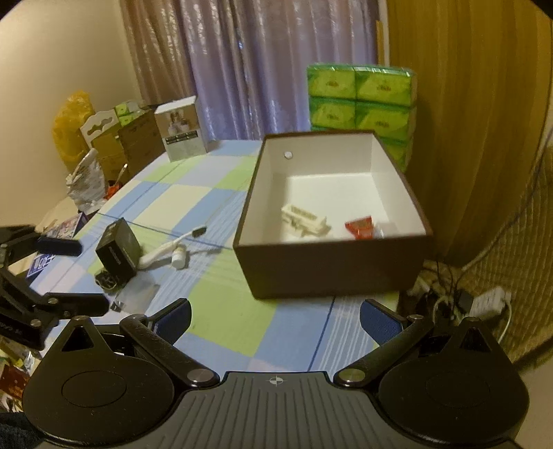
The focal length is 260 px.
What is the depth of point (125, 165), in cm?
123.9
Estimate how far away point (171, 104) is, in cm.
71.0
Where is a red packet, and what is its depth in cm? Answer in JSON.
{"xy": [362, 228], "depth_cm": 43.2}
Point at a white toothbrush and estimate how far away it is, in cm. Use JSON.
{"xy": [169, 247], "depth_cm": 46.7}
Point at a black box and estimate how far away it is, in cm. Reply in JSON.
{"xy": [118, 250], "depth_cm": 39.0}
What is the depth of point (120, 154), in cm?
120.7
